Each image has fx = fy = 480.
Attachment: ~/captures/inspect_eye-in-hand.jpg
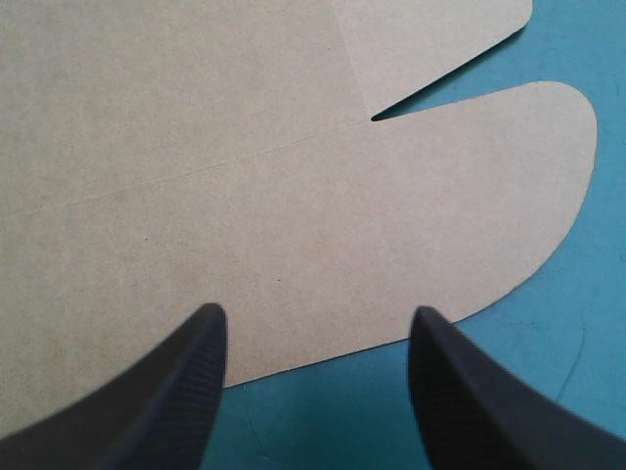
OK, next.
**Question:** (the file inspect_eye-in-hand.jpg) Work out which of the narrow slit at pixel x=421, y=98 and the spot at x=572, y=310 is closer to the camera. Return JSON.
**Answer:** {"value": "spot at x=572, y=310"}

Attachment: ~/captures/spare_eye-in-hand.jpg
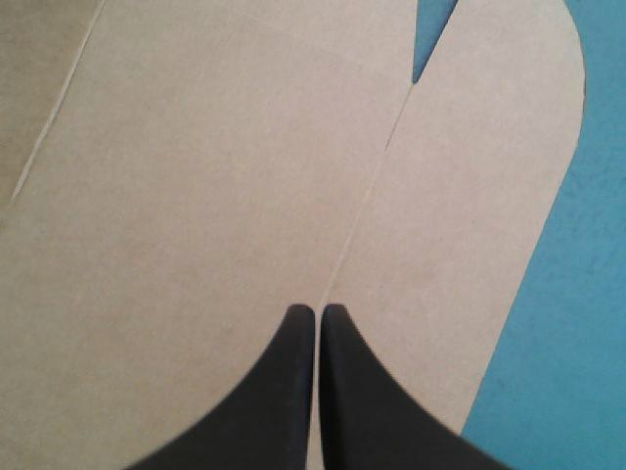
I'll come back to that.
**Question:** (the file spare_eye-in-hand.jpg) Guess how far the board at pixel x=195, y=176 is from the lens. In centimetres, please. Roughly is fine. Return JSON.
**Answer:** {"value_cm": 28}

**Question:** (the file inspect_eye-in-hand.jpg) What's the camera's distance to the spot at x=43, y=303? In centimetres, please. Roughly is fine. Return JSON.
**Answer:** {"value_cm": 22}

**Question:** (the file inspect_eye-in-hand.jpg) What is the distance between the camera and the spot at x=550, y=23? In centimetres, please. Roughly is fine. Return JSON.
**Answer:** {"value_cm": 24}

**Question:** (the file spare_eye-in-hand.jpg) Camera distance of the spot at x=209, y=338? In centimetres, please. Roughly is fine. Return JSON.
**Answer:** {"value_cm": 28}

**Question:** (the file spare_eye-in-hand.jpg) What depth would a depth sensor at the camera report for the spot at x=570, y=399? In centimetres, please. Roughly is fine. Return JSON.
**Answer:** {"value_cm": 28}

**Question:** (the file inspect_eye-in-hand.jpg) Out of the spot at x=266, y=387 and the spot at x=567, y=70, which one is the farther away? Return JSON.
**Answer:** {"value": "spot at x=567, y=70"}

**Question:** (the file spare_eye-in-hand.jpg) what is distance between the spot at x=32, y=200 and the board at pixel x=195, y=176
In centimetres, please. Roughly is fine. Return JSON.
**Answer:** {"value_cm": 9}

